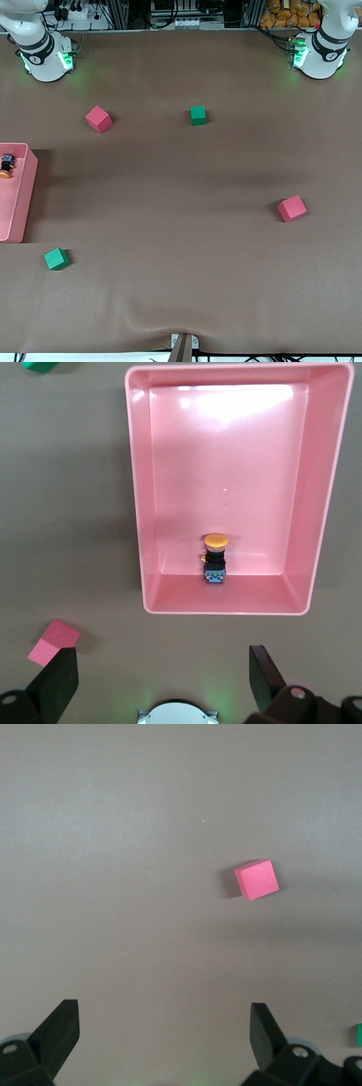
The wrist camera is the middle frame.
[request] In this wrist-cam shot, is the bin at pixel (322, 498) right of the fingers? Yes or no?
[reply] Yes.
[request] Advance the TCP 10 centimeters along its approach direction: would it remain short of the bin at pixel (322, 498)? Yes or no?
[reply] Yes.
